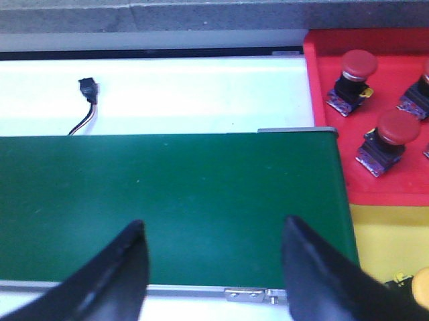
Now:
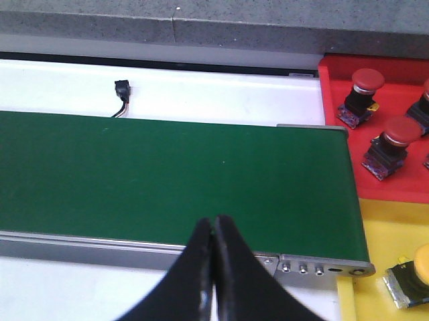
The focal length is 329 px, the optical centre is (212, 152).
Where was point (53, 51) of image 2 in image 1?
[6, 49]
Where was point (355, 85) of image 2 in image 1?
[344, 71]
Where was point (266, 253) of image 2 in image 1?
[250, 287]
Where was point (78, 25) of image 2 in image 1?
[26, 21]
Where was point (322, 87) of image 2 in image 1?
[309, 70]
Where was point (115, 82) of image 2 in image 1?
[79, 81]
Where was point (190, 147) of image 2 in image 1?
[162, 166]
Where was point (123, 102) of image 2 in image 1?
[91, 104]
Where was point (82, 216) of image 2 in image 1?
[46, 262]
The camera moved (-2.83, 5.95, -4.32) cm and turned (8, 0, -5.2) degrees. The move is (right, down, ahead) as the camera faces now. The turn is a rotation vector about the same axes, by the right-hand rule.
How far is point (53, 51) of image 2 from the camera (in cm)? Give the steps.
In image 1: (6, 49)
Lens distortion: small
Corrected for the turn = (6, 49) rotated by (-8, 0, 5.2) degrees = (21, 80)
Disparity in x = 21 − 53 = -32 px
Pixels from centre = 21 − 212 = -191 px
Depth = (focal length × move right − pixels from centre × move ahead) / disparity = (329 × (-2.83) − (-191) × (-4.32)) / (-32) = (-931.07 − 825.12) / (-32) = -1756.19 / (-32) = 54.9 cm
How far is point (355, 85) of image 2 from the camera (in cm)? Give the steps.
In image 1: (344, 71)
Lens distortion: small
Corrected for the turn = (344, 71) rotated by (-8, 0, 5.2) degrees = (346, 130)
Disparity in y = 130 − 85 = 45 px
Pixels from centre = 130 − 152 = -22 px
Depth = (focal length × move down − pixels from centre × move ahead) / disparity = (329 × 5.95 − (-22) × (-4.32)) / 45 = (1957.55 − 95.04) / 45 = 1862.51 / 45 = 41.4 cm
